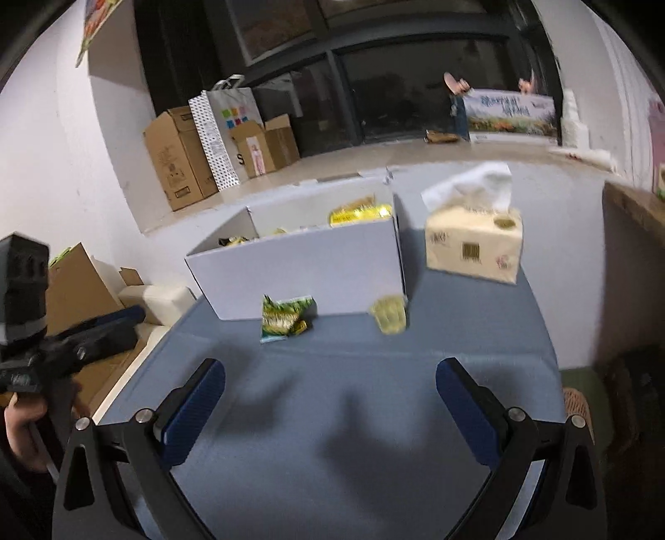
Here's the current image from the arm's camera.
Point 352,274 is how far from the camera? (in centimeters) 28.5 centimeters
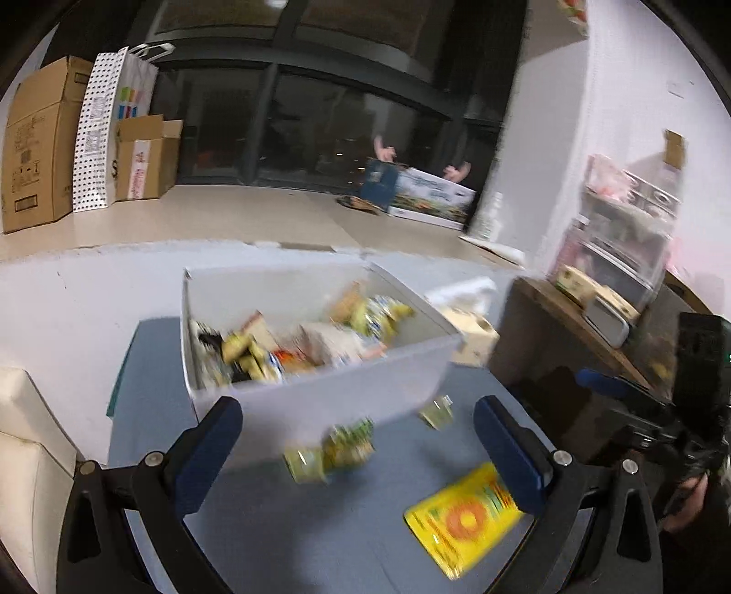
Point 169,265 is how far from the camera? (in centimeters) 34.2 centimeters
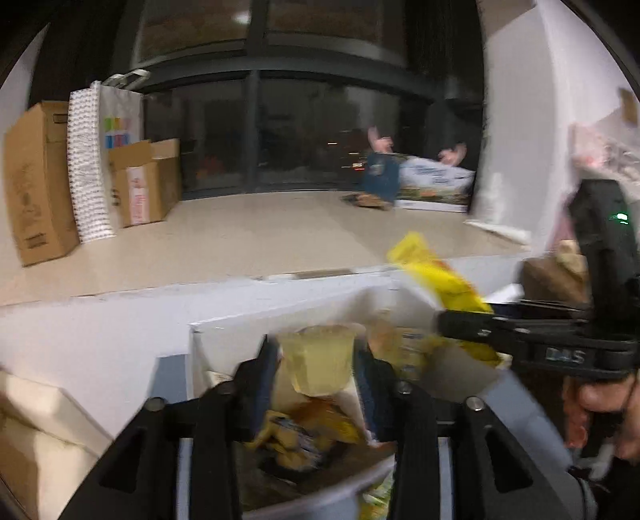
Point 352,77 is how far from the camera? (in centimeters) 61.8 centimeters
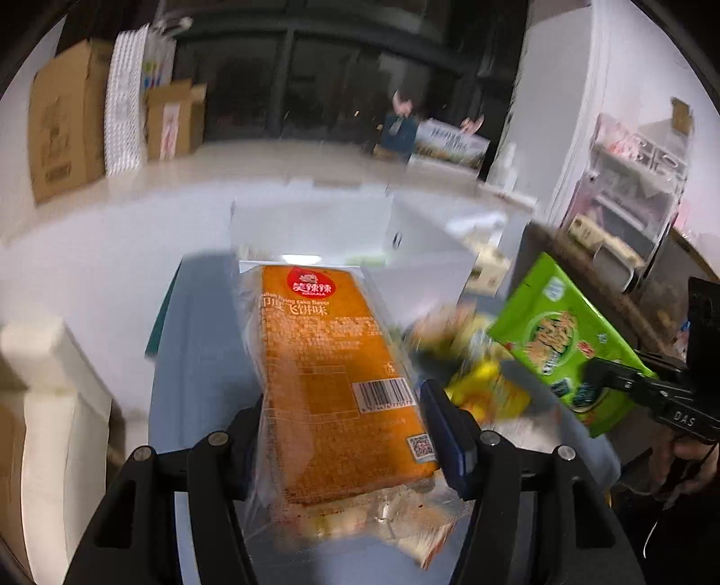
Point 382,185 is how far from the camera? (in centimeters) 48.4 centimeters
